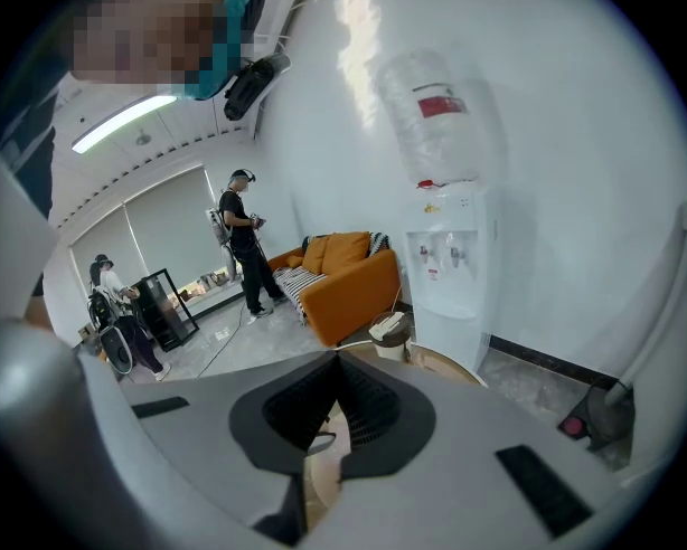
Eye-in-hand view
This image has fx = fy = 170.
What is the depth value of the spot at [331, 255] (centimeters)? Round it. Roughly 133 cm.
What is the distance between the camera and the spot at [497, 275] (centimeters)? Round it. That's 49 cm.
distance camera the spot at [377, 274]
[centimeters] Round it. The depth is 106 cm.
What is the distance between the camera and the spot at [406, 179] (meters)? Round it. Its depth is about 0.77 m.
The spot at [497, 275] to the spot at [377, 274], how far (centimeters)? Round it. Around 66 cm.
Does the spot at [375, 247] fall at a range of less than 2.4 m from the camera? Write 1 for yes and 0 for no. 1
